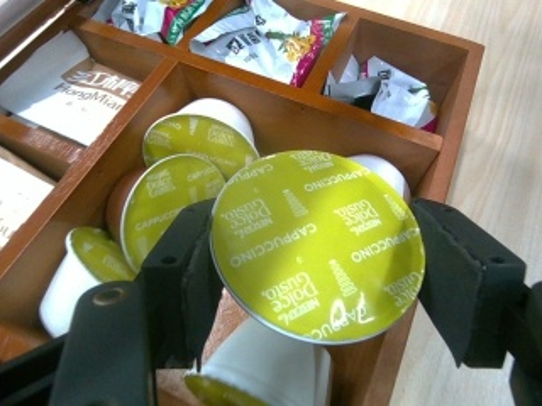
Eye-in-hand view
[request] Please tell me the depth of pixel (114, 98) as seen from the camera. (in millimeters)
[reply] 173 millimeters
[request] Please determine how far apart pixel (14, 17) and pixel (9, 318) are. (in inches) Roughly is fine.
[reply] 5 inches
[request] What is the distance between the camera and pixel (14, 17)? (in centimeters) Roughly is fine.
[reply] 16 centimeters
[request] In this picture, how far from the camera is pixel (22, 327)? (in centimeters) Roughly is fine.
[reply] 13 centimeters
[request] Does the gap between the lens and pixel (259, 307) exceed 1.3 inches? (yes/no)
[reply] Yes
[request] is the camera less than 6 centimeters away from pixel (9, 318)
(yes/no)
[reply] No
